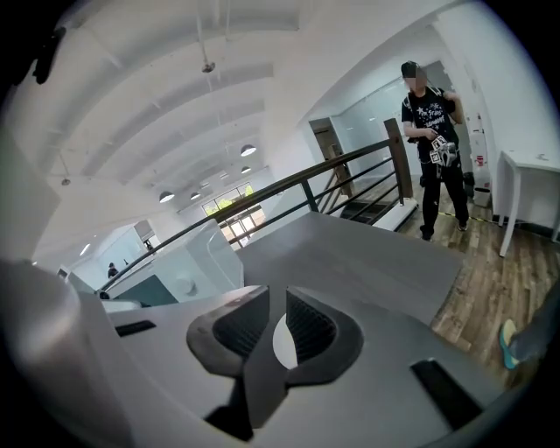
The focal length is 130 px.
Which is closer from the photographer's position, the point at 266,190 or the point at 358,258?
the point at 358,258

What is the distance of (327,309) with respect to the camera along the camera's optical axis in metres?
0.07

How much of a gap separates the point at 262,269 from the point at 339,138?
15.404 feet

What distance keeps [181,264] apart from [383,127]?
4.59 meters

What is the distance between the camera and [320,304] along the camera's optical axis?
2.81 inches

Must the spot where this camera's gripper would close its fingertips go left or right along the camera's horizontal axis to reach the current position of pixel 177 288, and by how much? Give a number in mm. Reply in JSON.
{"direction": "left", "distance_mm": 215}

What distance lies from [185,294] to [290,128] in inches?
179.51

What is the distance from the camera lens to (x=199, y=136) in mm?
3591

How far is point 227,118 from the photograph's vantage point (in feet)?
11.19

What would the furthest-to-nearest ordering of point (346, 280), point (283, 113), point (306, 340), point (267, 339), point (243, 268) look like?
point (283, 113) > point (243, 268) > point (346, 280) > point (267, 339) > point (306, 340)

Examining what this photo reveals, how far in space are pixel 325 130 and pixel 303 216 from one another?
4.40m

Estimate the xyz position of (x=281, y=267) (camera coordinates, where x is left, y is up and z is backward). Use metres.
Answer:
(-0.013, -0.163, -0.488)

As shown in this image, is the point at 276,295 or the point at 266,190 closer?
the point at 276,295

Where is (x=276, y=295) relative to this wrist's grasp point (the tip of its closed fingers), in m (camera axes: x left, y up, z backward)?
(-0.001, -0.160, -0.262)

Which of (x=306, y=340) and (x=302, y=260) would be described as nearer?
(x=306, y=340)

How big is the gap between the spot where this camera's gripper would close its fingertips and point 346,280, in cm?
28.9

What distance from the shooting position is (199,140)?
3.77 metres

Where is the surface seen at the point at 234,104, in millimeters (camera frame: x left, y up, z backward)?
(1240, 3462, -2946)

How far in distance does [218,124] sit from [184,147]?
143.4cm

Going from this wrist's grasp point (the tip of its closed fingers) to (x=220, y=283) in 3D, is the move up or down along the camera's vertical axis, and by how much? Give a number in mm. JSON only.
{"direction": "down", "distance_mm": 91}

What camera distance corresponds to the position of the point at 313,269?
404mm

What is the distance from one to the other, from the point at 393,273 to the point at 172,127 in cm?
482.7

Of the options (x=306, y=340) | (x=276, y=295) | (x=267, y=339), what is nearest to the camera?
(x=306, y=340)

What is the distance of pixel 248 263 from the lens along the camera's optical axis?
0.61m

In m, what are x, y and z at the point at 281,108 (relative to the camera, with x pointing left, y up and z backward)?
(-0.099, 3.398, -3.166)

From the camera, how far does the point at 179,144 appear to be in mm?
3400

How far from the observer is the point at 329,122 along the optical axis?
3.59m
